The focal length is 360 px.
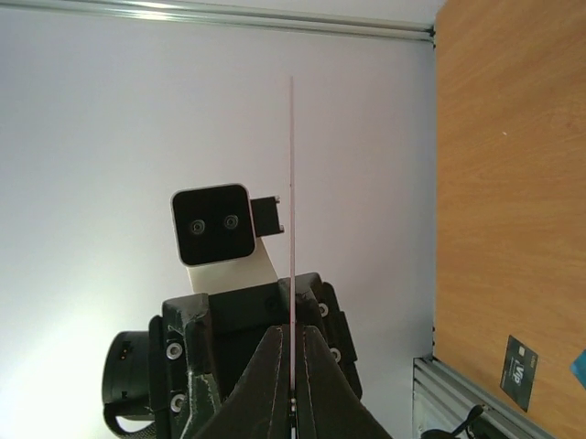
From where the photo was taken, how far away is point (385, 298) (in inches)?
30.72

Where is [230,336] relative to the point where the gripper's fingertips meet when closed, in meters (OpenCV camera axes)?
(-0.031, 0.026, 0.086)

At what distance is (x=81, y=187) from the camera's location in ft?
2.300

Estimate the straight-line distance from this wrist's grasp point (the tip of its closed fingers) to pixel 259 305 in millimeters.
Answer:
92

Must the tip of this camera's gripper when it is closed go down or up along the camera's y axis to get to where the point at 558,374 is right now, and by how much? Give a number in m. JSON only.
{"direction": "down", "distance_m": 0.154}

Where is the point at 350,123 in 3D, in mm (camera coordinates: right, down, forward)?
(131, -203, 785)

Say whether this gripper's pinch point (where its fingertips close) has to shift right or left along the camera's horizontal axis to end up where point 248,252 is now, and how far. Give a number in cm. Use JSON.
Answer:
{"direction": "left", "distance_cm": 2.4}

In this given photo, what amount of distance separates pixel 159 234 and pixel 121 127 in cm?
22.8

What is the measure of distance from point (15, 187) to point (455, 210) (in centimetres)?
82.9

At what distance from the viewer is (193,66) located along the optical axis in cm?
74.4

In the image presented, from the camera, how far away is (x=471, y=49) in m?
0.616

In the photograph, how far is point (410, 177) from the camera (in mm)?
794

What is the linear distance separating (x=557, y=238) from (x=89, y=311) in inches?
30.68

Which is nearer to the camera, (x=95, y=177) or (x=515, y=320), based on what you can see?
(x=515, y=320)

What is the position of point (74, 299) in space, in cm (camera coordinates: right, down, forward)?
(-41.9, 16.1, 69.3)

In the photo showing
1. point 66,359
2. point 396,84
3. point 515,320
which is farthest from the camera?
point 396,84

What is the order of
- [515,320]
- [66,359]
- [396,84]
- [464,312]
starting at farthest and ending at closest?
[396,84] > [66,359] > [464,312] > [515,320]

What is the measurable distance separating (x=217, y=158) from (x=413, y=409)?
2.253ft

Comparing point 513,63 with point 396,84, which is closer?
point 513,63

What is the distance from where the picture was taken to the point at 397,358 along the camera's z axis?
30.78 inches

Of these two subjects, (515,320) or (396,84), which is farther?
(396,84)

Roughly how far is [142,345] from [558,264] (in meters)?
0.463

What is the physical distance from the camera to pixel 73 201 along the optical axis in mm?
698

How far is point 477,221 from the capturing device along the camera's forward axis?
58.8 cm

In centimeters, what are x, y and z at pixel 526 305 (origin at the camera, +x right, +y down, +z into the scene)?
(31.6, 11.9, 47.7)

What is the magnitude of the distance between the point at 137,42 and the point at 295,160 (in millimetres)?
401

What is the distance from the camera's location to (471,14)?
0.619 metres
